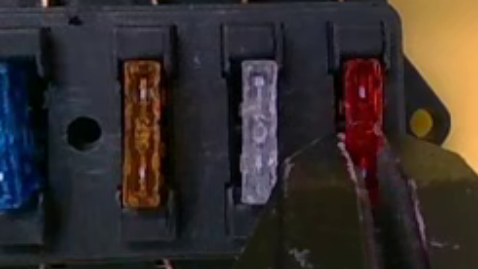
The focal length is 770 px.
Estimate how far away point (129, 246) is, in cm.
11.5
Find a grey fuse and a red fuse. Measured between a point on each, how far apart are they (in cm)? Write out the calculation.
Grey fuse: pixel (258, 106), depth ≈ 11.1 cm
Red fuse: pixel (361, 75), depth ≈ 11.3 cm
Difference across the image ≈ 1.6 cm
Depth difference = 11.3 - 11.1 = 0.2 cm
Distance = √(difference across the image² + depth difference²) = √(1.6² + 0.2²) = 1.6 cm
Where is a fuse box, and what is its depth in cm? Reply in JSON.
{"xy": [53, 133], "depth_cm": 11.5}
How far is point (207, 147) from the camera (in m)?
0.115
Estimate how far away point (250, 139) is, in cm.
11.1
